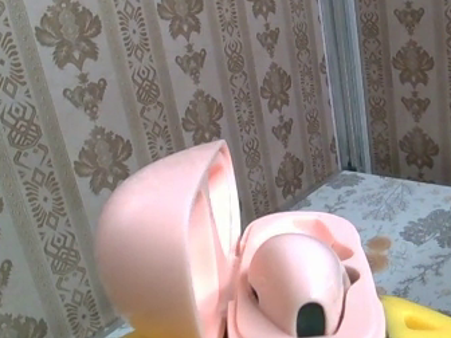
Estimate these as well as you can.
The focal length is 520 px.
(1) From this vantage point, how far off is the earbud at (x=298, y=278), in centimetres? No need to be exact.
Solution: 6 cm
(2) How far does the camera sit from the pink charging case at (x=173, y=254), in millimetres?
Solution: 59 mm
